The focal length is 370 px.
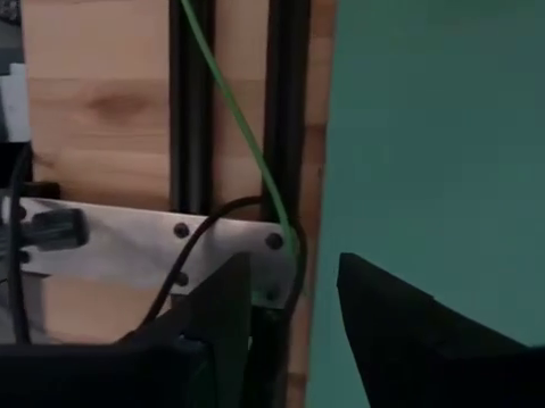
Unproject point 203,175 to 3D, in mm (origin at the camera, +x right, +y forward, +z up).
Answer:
(-41, 214, 16)

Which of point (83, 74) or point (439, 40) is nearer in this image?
point (439, 40)

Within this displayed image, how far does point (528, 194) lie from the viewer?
0.20 meters

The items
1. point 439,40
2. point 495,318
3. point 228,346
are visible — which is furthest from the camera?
point 495,318

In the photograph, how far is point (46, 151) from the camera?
0.793 feet

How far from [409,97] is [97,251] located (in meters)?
0.21

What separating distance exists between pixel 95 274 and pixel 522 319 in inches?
10.22

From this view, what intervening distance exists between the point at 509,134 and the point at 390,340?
0.558 ft

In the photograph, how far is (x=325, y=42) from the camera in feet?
0.66

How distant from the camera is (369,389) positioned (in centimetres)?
8.5

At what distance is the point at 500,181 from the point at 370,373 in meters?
0.16

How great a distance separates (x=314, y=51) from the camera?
0.20m

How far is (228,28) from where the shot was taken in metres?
0.20

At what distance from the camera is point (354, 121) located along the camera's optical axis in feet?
0.68

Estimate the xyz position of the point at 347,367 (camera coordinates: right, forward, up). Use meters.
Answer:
(0.047, 0.230, -0.103)

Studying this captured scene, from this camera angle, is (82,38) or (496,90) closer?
(496,90)

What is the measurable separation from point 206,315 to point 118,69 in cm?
19.6

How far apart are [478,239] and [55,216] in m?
0.25

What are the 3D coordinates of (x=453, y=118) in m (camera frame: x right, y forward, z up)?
(0.096, 0.198, 0.045)

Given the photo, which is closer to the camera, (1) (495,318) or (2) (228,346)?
(2) (228,346)

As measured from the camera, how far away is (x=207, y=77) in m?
0.21

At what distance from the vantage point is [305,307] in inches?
8.89

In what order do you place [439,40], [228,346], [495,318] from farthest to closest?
[495,318] → [439,40] → [228,346]
